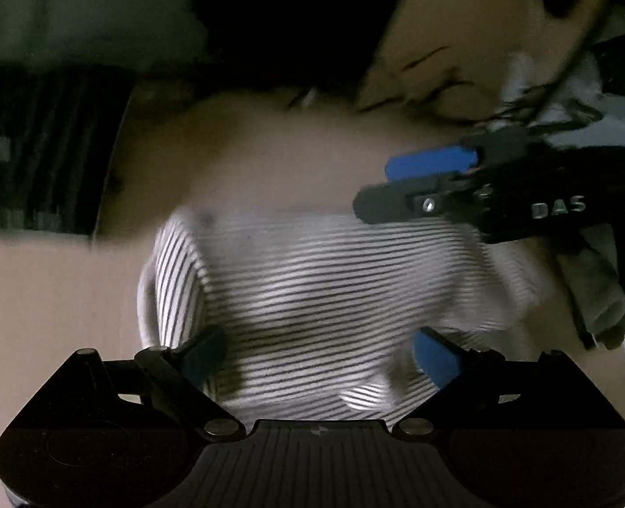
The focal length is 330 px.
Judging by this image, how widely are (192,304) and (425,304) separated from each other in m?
0.114

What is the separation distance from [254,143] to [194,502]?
291mm

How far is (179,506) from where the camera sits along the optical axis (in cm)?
3.9

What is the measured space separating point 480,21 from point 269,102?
0.326m

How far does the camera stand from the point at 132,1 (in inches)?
5.49

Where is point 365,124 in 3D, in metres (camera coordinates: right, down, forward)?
(0.065, -0.162, 0.387)

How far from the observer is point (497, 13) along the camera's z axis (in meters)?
0.321

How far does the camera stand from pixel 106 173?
0.180 metres

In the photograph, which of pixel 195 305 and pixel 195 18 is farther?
pixel 195 18

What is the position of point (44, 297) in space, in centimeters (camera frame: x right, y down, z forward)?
(-15.5, 2.6, 14.4)

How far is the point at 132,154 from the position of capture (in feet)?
0.753

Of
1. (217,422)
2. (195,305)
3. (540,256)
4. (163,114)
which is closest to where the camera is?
(217,422)

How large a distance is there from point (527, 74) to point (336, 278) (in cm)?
50.5

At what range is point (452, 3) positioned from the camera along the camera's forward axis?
0.316m

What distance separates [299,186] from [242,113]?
0.110m

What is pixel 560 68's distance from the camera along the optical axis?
1.232ft

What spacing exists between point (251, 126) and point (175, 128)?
7.6 cm

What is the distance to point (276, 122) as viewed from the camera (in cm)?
32.3

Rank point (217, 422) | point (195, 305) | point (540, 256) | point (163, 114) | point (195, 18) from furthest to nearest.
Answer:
point (540, 256), point (163, 114), point (195, 18), point (195, 305), point (217, 422)

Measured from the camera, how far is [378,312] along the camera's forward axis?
158mm

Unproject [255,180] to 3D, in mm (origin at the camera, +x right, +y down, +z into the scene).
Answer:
(-47, -60, 264)

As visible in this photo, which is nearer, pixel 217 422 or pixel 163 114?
pixel 217 422

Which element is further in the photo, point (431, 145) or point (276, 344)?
point (431, 145)
